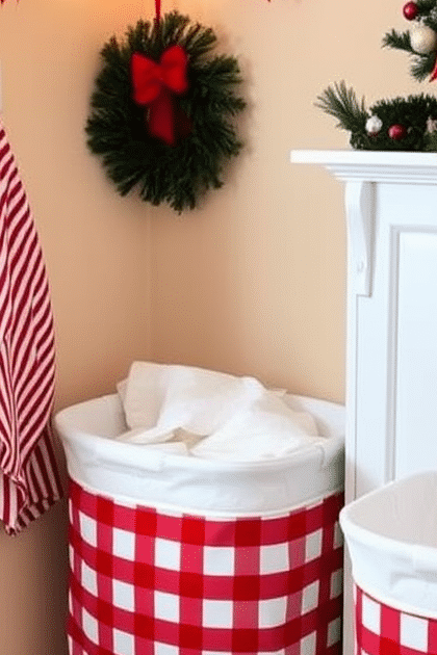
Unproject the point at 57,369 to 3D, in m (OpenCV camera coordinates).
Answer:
(-0.35, 0.09, 3.13)

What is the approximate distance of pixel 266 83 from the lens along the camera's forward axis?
10.1 ft

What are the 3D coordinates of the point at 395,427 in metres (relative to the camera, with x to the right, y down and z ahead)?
(0.33, 0.19, 2.66)

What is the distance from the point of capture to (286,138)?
10.1 feet

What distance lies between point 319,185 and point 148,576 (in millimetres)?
901

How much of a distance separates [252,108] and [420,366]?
79cm

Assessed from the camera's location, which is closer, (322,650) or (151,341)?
(322,650)

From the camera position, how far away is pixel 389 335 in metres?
2.65

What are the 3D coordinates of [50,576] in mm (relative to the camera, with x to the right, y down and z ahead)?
(-372, 552, 3178)

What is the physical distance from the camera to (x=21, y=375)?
9.39ft

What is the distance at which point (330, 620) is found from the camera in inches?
109

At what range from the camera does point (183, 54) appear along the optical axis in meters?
3.05

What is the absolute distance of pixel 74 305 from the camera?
10.4 feet

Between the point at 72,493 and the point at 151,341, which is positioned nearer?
the point at 72,493

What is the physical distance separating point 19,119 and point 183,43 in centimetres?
41

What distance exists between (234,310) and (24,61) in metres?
0.71

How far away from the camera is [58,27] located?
3.05 m

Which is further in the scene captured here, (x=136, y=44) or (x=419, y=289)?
(x=136, y=44)

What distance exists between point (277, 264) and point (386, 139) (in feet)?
1.91

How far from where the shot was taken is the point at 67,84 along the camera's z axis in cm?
308

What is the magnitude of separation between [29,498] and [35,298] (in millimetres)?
421
